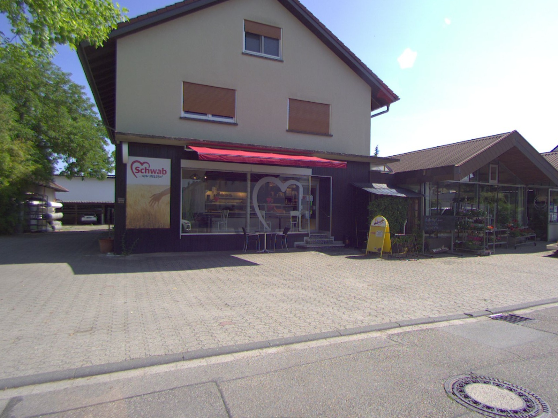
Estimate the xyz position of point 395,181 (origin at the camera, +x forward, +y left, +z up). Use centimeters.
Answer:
(1517, -515, 117)

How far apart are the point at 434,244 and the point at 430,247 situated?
5.22 feet

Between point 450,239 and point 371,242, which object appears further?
point 450,239

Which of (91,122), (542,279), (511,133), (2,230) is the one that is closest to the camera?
(542,279)

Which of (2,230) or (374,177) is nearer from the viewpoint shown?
(374,177)

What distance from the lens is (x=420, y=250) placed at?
40.9 feet

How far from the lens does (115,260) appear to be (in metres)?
10.1

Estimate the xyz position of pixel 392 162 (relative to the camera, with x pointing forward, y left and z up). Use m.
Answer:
(17.61, -5.84, 2.29)

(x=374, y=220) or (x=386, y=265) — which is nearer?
(x=386, y=265)

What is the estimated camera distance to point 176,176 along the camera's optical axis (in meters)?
11.8

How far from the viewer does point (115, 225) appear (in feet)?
36.4

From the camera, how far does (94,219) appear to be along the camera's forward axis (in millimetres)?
43136

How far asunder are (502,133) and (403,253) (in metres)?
6.26

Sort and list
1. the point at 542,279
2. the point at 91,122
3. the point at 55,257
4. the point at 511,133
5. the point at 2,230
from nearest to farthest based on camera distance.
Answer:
the point at 542,279
the point at 55,257
the point at 511,133
the point at 2,230
the point at 91,122

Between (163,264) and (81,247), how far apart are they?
5162 mm

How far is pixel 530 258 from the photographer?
11.5 m

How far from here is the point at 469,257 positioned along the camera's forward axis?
11.3m

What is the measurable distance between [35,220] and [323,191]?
807 inches

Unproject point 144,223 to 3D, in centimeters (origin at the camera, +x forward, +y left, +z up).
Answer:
(1141, 445, -45)

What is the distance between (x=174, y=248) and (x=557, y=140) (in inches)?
1363

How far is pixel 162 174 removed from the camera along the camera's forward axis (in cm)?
1162

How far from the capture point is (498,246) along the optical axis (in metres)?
14.7

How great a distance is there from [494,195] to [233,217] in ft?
39.2
